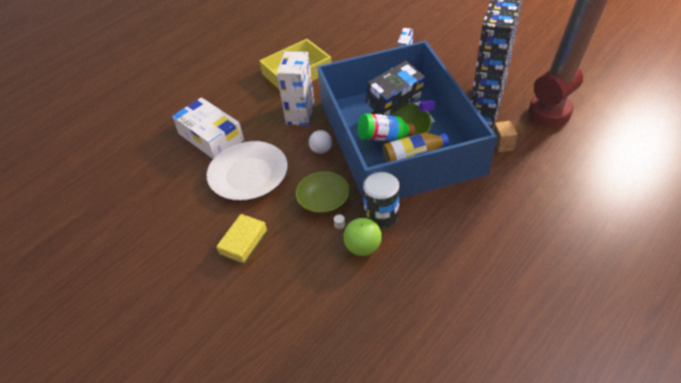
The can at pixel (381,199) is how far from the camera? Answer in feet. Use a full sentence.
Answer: From the lens, the can at pixel (381,199) is about 3.6 feet away.
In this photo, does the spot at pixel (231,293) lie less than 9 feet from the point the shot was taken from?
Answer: yes
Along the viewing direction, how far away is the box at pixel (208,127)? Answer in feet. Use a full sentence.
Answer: As far as I can tell, the box at pixel (208,127) is 4.4 feet from the camera.
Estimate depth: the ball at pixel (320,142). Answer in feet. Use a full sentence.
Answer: The camera is separated from the ball at pixel (320,142) by 4.3 feet.
